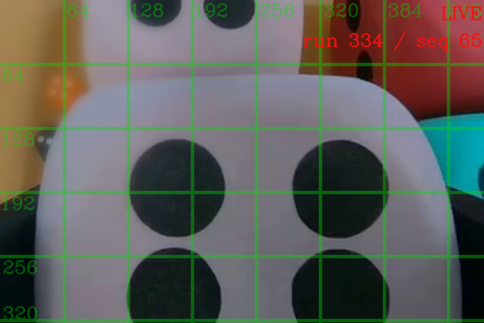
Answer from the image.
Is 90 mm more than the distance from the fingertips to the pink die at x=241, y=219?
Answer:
yes
